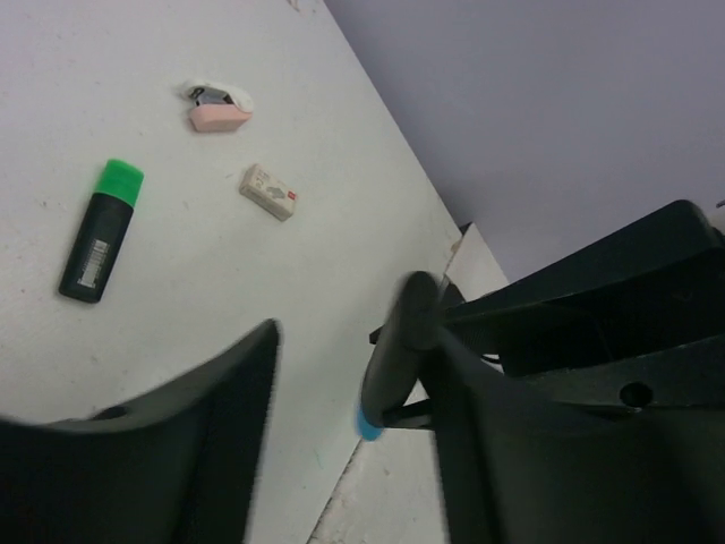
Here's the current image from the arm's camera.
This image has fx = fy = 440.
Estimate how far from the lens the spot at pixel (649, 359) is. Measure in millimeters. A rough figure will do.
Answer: 141 mm.
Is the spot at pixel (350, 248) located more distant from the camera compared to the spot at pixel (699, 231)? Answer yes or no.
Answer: Yes.
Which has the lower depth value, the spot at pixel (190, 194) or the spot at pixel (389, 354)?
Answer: The spot at pixel (389, 354).
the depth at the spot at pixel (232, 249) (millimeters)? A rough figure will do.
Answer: 386 mm.
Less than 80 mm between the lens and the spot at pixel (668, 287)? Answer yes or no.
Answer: No.
